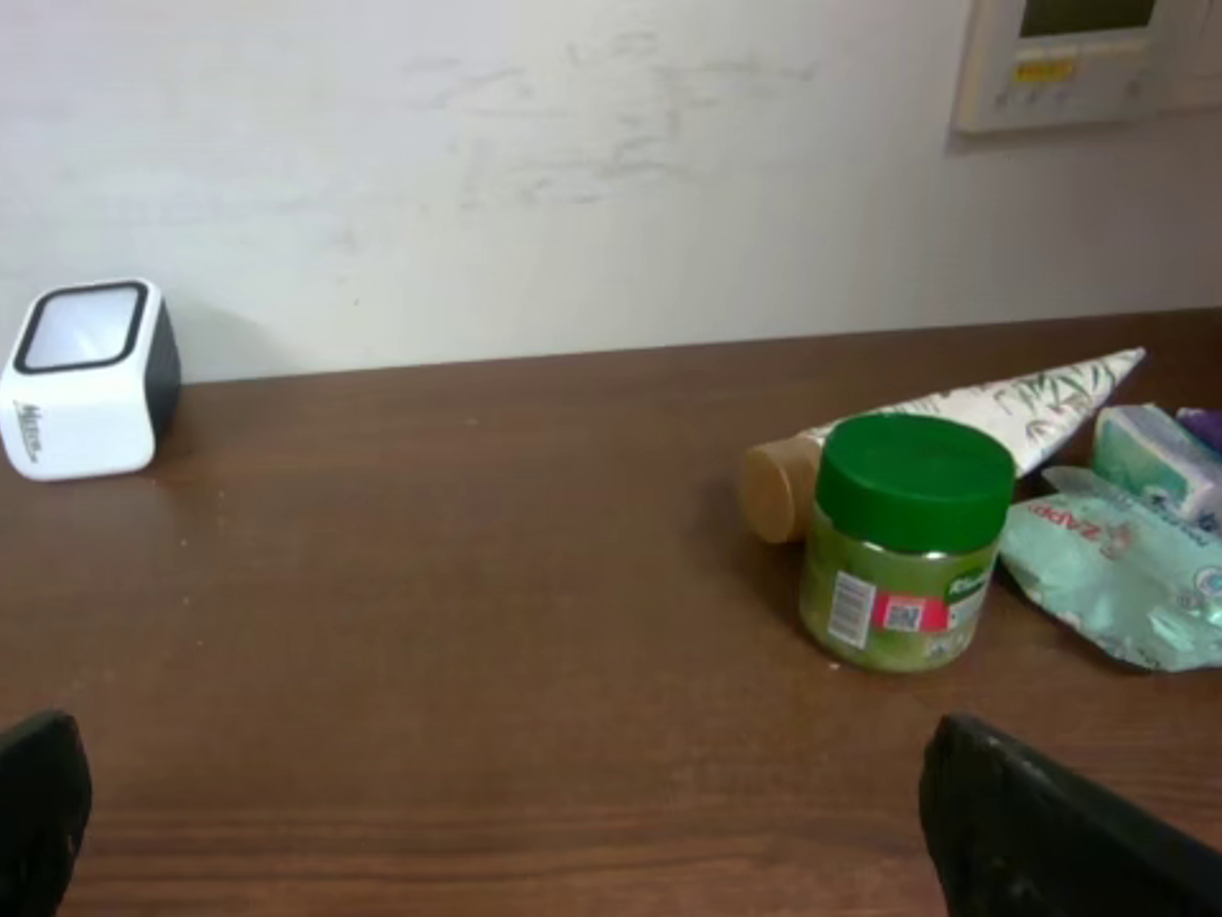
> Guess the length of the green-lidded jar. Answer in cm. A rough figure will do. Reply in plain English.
The true length of the green-lidded jar, not its pixel size, is 10 centimeters.
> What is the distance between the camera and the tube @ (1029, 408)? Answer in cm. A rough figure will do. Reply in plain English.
The tube @ (1029, 408) appears at a camera distance of 41 centimeters.
